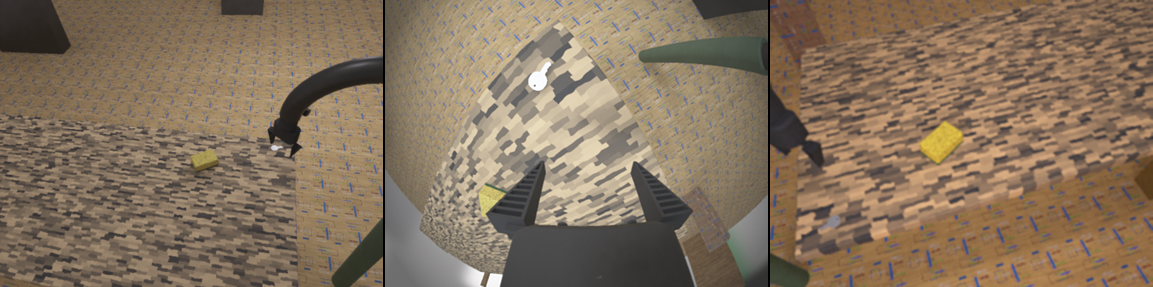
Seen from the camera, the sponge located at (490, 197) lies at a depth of 274 mm.
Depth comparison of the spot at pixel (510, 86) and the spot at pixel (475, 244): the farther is the spot at pixel (475, 244).
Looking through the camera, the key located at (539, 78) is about 198 mm away.
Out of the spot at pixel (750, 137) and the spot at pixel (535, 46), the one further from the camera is the spot at pixel (750, 137).
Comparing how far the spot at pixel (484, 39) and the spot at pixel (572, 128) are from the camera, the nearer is the spot at pixel (572, 128).
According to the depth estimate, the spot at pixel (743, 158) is 1168 mm from the camera.
